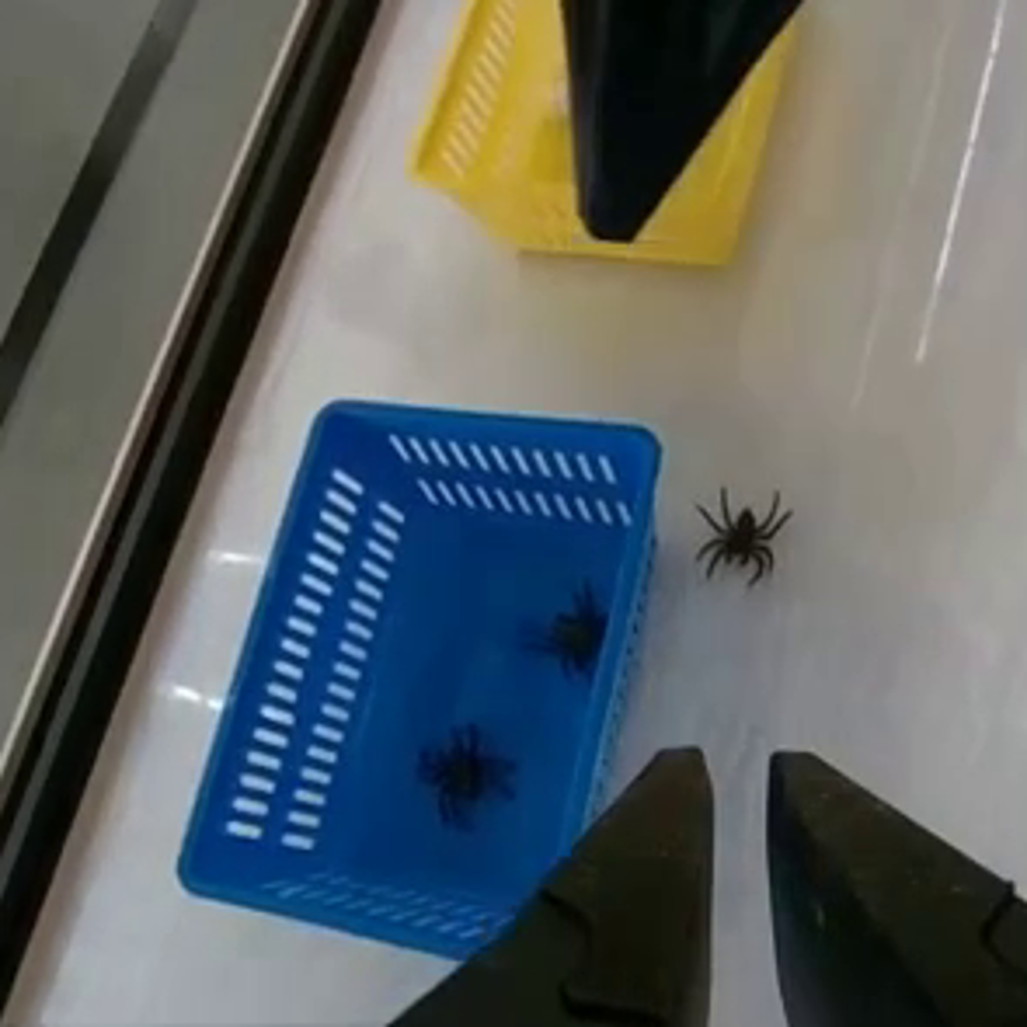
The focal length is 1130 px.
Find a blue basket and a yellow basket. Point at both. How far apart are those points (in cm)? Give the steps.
Blue basket: at (468, 516), depth ≈ 38.5 cm
Yellow basket: at (492, 154), depth ≈ 41.7 cm
Gap in the image plane ≈ 13.7 cm
Depth gap = 41.7 − 38.5 = 3.2 cm
Straight-line distance = √(gap in the image plane² + depth gap²) = √(13.7² + 3.2²) = 14.1 cm
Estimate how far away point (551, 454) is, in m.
0.34
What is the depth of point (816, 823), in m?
0.09
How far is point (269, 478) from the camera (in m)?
0.42
